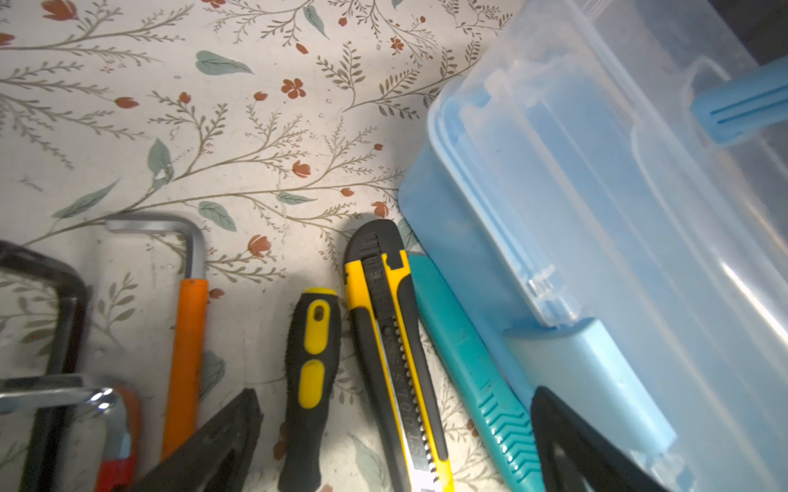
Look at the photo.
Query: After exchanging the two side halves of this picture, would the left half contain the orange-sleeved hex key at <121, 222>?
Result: no
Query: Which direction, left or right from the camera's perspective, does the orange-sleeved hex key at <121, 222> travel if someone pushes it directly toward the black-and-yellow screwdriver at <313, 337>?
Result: right
